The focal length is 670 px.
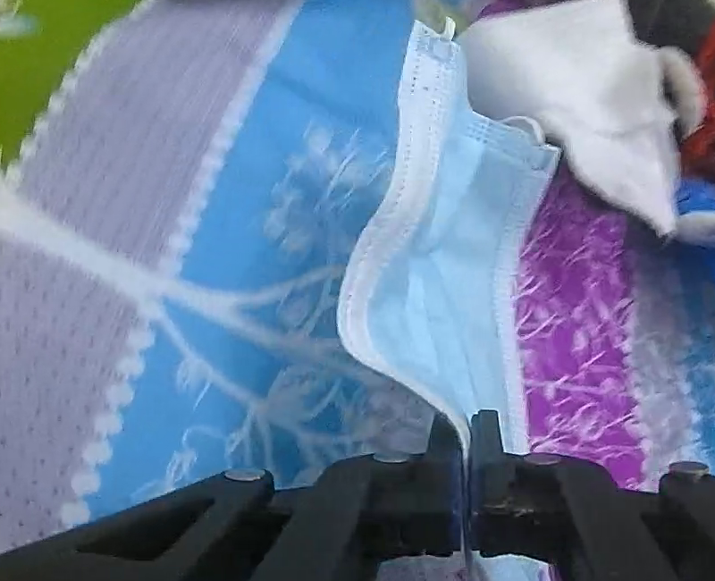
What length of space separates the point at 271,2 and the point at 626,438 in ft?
0.80

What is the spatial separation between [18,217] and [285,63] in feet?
0.43

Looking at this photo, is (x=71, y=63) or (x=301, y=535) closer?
(x=301, y=535)

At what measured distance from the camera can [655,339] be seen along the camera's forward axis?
0.29m

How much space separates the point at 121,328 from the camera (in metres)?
0.19

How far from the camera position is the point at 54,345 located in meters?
0.18

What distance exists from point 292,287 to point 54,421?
92 mm

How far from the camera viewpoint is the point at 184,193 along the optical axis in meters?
0.22

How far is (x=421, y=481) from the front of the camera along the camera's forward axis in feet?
0.33

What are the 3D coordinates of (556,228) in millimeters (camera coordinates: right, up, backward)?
(90, 28, -295)

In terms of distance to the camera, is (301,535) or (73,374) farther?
(73,374)

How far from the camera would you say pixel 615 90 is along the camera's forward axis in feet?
0.91

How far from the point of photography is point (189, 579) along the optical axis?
0.07 m

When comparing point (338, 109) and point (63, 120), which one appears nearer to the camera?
point (63, 120)

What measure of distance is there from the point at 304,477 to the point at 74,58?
0.16 m

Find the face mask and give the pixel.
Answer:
(459,228)

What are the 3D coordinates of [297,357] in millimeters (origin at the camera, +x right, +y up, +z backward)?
(-20, -21, -216)

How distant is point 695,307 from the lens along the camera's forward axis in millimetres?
318
